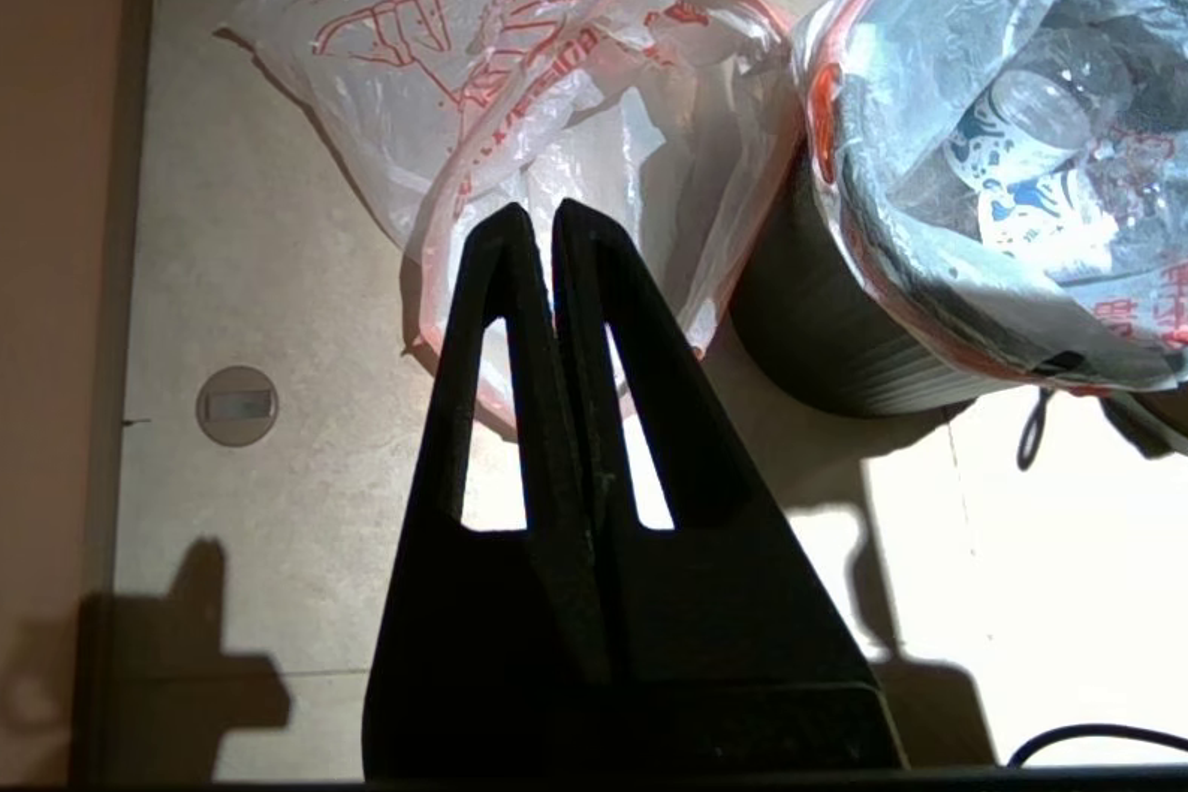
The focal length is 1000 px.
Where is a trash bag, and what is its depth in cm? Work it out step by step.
Location: (533, 62)
Edge pixels: (382, 224), (761, 1)
Span in pixels = √((761 − 382)² + (224 − 1)²) = 440 px
Physical span ≈ 32.7 cm
Distance = focal length × physical span / span in pixels = 1000 × 32.7 / 440 = 74.3 cm
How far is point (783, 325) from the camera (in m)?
0.692
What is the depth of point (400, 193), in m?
0.778
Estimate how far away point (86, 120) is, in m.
0.689
